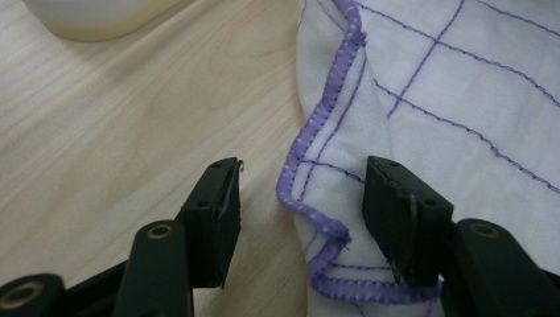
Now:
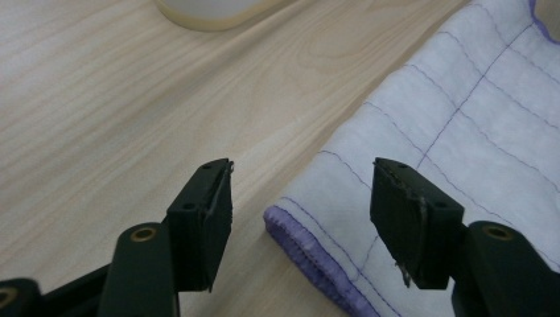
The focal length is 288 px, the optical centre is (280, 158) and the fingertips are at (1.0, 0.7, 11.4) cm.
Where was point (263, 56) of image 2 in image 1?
[165, 64]
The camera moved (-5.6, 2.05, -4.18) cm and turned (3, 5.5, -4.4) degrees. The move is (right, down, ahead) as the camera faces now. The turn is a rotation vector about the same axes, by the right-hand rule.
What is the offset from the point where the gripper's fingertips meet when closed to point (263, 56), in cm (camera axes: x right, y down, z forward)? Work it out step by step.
Match in image 1: (165, 64)
Lens distortion: small
With the camera's turn undone = (165, 64) rotated by (-3, -5.5, 4.4) degrees = (141, 67)
Shift in x = 141 − 263 = -122 px
Pixels from centre = 141 − 280 = -139 px
Depth = (focal length × move right − pixels from centre × move ahead) ÷ shift = (288 × (-5.6) − (-139) × (-4.18)) ÷ (-122) = (-1612.8 − 581.02) ÷ (-122) = -2193.82 ÷ (-122) = 18.0 cm
Right of the camera = (x − centre x) × depth ÷ focal length = (263 − 280) × 18.0 ÷ 288 = -1.1 cm
Down from the camera = (y − centre y) × depth ÷ focal length = (56 − 158) × 18.0 ÷ 288 = -6.4 cm
Offset = (right, down, depth) − fingertips = (-1.1, -6.4, 18.0) − (1.0, 0.7, 11.4) = (-2.1, -7.1, 6.6) cm
Between the fingers? no
